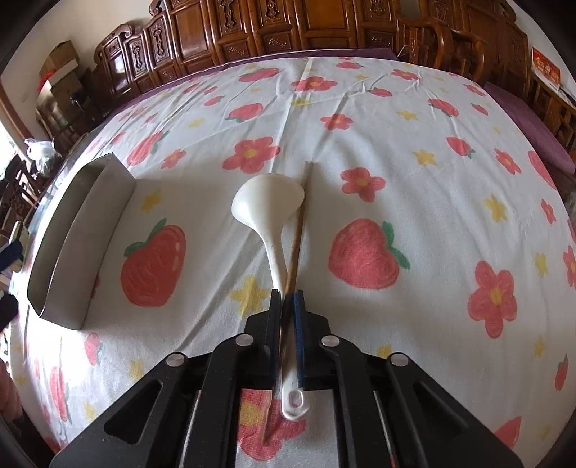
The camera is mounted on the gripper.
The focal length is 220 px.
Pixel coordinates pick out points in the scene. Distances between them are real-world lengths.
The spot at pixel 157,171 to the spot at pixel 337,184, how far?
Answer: ~21.1 centimeters
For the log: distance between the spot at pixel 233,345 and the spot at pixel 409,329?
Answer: Looks like 9.9 centimeters.
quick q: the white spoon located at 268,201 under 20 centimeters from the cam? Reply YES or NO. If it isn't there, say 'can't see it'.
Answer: YES
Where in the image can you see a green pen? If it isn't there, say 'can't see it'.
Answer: can't see it
